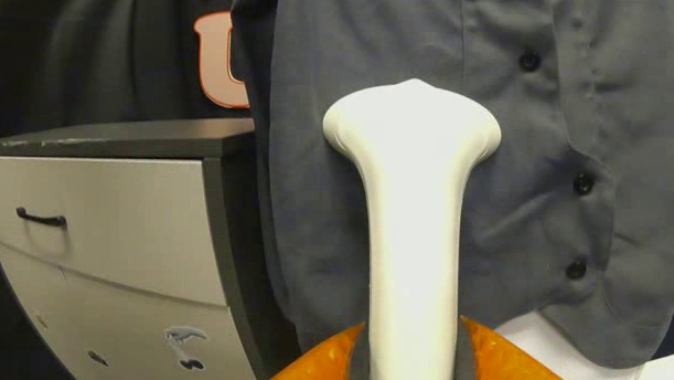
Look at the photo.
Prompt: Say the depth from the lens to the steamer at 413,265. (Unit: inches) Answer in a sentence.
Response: From the viewpoint of this photo, the steamer at 413,265 is 5.2 inches away.

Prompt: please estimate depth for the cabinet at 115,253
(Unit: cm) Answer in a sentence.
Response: The cabinet at 115,253 sits 33.3 centimetres from the camera.

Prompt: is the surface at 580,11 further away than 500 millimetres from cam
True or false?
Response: false

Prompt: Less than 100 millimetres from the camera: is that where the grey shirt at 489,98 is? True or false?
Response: false

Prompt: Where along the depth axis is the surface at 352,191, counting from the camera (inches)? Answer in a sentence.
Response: Along the camera's viewing axis, the surface at 352,191 is 9.9 inches out.

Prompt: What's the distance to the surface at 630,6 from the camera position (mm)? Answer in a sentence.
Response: Relative to the camera, the surface at 630,6 sits at a depth of 190 millimetres.

